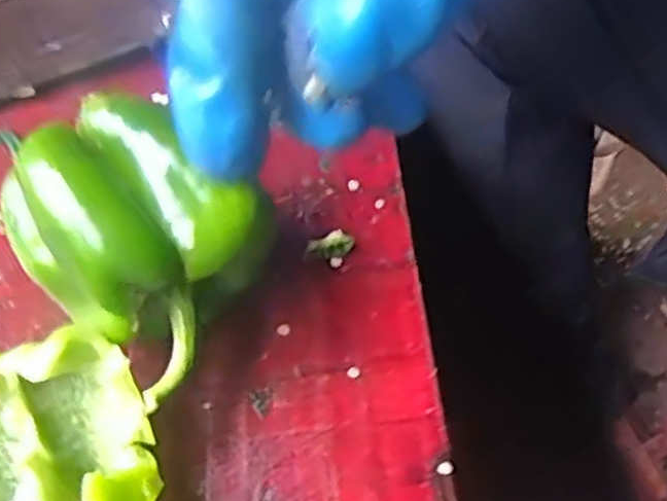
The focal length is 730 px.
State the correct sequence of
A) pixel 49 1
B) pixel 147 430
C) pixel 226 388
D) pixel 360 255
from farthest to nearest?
pixel 49 1, pixel 360 255, pixel 226 388, pixel 147 430

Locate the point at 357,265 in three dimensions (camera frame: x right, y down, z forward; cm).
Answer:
(1.0, 0.6, 30.4)

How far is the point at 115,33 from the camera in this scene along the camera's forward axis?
1.205 ft

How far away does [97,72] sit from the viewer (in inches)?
14.19

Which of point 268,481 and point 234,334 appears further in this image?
point 234,334

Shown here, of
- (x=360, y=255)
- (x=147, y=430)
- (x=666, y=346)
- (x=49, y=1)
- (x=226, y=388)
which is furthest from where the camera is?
(x=666, y=346)

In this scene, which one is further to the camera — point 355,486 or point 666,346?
point 666,346

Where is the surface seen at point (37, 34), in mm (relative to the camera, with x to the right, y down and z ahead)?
(-146, -107, 368)

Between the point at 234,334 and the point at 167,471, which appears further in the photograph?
the point at 234,334

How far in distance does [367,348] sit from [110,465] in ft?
0.321

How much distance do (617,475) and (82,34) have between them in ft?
1.742

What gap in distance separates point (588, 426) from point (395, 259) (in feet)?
1.429

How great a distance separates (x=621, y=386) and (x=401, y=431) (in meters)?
0.486

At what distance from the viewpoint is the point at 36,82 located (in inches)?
13.86

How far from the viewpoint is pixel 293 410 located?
264 millimetres

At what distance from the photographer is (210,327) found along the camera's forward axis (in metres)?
0.280

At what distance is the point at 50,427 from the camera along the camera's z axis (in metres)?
0.251

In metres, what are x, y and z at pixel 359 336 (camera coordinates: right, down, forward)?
(0.010, 0.033, 0.282)

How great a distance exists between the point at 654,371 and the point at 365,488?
0.519m

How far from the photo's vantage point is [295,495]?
246 millimetres

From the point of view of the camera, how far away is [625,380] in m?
0.678

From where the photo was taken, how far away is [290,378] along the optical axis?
10.72 inches
